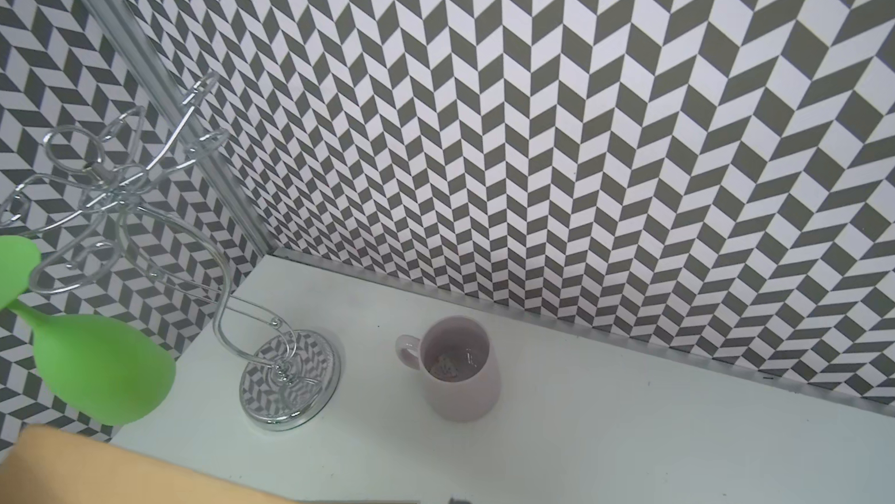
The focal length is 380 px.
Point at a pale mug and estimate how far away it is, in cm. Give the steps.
Position in the image: (465, 394)
Edges: (425, 391), (492, 349)
Span in pixels = √((492 − 425)² + (391 − 349)²) = 79 px
Physical span ≈ 9.7 cm
Distance = focal length × physical span ÷ span in pixels = 380 × 9.7 ÷ 79 = 46.7 cm
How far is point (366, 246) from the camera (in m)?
0.653
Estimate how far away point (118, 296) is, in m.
0.590
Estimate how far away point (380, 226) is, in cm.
59.4
